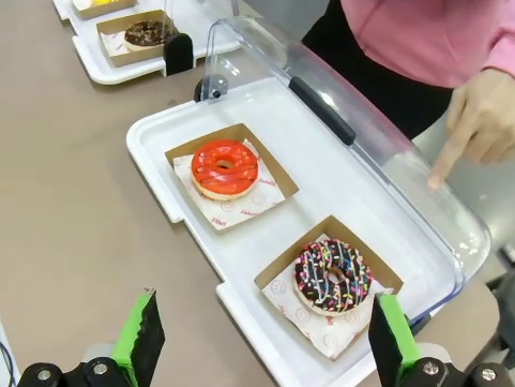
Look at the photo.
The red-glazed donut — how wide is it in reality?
8.6 cm.
